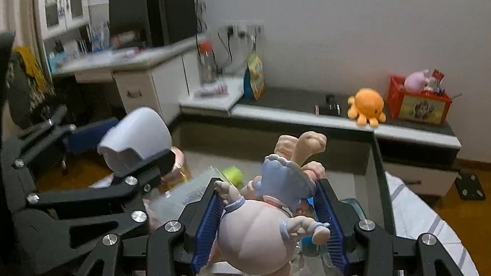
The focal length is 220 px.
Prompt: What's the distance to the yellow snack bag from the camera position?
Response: 117.1 cm.

